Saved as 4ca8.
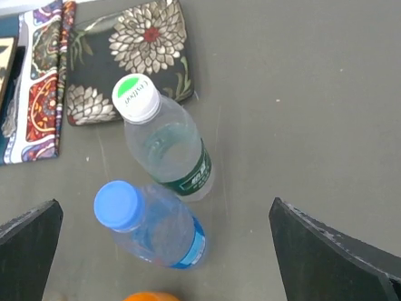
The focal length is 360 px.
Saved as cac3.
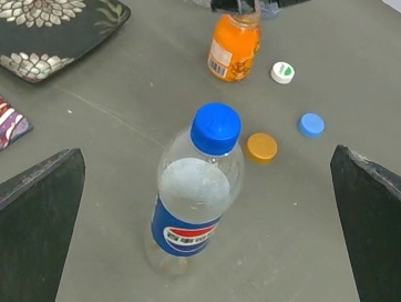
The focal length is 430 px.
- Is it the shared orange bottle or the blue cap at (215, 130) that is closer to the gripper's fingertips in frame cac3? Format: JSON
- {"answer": "blue cap"}
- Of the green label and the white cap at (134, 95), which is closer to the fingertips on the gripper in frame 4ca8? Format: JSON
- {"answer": "white cap"}
